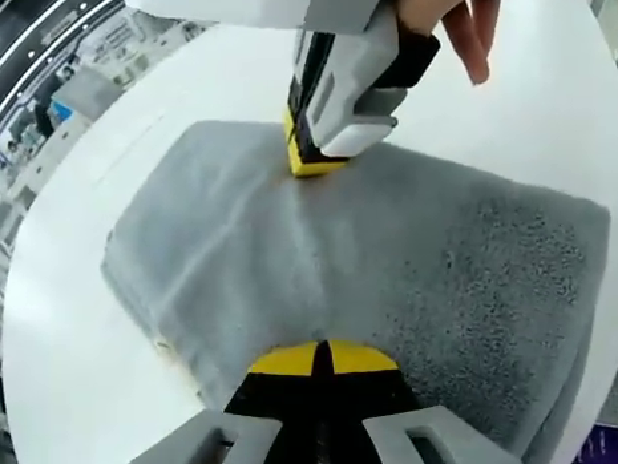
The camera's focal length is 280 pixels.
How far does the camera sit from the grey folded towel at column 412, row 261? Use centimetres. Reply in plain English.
The distance from the camera to the grey folded towel at column 412, row 261 is 12.0 cm.
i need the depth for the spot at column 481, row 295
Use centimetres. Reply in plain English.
The spot at column 481, row 295 appears at a camera distance of 10.1 cm.
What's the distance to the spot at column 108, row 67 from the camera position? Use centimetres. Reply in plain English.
Measured from the camera, the spot at column 108, row 67 is 198.3 cm away.
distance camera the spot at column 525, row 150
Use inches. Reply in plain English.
The spot at column 525, row 150 has a depth from the camera of 5.4 in.
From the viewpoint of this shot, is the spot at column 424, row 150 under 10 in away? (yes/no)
Yes.
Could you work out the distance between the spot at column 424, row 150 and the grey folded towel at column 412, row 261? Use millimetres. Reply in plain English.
The distance of the spot at column 424, row 150 from the grey folded towel at column 412, row 261 is about 81 mm.
